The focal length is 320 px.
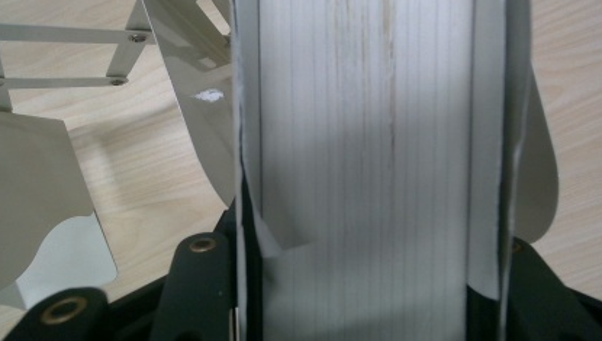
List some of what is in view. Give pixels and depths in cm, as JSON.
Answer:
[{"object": "pale plate", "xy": [366, 128], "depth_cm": 6.1}]

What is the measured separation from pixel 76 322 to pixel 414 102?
7.2 cm

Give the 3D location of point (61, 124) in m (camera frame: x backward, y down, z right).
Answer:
(-0.241, -0.036, -0.183)

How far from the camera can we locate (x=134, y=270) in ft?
0.890

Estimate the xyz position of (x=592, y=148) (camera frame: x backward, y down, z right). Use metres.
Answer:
(-0.265, -0.019, 0.249)

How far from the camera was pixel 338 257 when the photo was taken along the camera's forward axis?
0.064 metres

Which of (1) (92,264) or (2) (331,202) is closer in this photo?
(2) (331,202)

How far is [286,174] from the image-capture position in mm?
63

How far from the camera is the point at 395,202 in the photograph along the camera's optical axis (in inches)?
2.46

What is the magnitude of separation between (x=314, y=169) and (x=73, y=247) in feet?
0.958

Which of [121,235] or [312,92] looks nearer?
[312,92]

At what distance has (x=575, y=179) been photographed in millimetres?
267

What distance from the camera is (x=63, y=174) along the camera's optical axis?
8.92 inches

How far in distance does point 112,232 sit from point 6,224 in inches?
3.86

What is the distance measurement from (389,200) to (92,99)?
0.283 meters

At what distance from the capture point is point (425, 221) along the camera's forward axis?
0.206 ft

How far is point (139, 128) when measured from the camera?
263mm

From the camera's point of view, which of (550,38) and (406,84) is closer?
(406,84)
